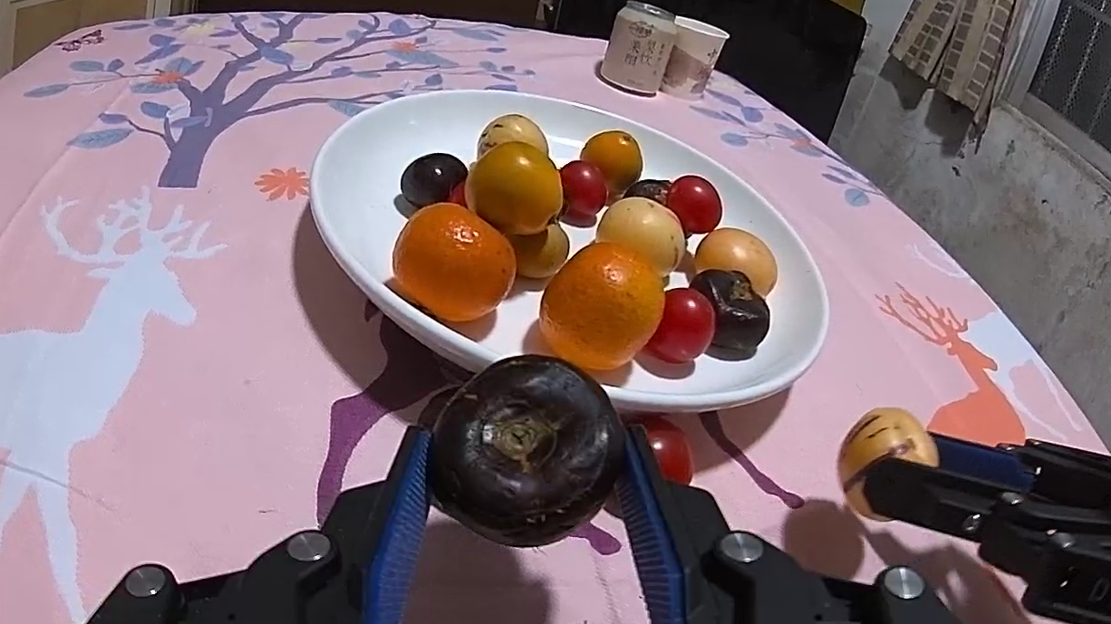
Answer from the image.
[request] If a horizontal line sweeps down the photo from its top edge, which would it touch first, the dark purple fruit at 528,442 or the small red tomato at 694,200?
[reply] The small red tomato.
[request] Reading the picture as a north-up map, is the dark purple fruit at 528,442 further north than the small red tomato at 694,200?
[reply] No.
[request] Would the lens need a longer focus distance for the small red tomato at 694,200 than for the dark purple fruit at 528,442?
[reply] Yes.
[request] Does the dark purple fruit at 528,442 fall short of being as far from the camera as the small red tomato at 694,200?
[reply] Yes.
